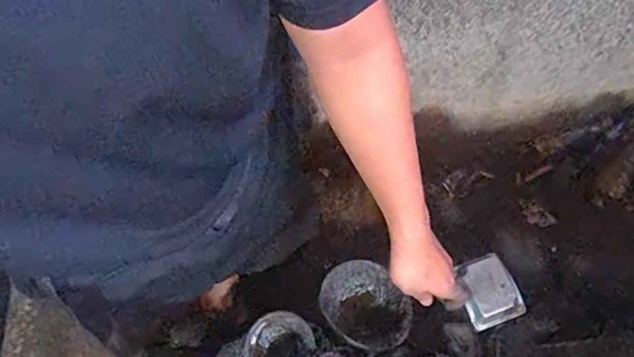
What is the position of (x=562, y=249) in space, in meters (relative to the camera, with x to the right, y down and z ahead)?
(0.681, 0.198, 1.489)

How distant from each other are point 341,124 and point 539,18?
2.521 feet

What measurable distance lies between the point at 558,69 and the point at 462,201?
0.47 m

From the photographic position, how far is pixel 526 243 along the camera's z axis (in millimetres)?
1517

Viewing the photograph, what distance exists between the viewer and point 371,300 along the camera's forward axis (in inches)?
29.32

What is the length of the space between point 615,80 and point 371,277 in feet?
3.06

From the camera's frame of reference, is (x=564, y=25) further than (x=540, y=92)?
No

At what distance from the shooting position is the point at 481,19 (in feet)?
3.45

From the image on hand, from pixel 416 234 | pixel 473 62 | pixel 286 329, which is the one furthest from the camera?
pixel 473 62

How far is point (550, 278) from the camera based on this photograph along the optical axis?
1474 millimetres

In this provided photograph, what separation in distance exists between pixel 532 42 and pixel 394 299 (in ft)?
2.32

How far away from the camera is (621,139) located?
56.18 inches

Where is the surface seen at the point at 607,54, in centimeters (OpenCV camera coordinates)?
(65.0, -27.7, 120.1)

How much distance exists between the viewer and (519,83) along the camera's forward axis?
1289 mm

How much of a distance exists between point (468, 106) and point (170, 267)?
917mm

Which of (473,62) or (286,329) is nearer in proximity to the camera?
(286,329)

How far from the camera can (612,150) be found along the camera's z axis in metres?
1.45

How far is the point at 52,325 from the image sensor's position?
1.34 m

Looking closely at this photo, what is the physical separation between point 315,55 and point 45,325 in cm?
121.7

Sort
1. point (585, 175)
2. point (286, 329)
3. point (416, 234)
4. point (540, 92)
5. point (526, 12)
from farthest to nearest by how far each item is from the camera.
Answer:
point (585, 175) → point (540, 92) → point (526, 12) → point (286, 329) → point (416, 234)

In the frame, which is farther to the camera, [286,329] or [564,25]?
[564,25]

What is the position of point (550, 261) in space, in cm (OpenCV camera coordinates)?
(65.2, 23.1, 149.6)

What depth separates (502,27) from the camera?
1083mm
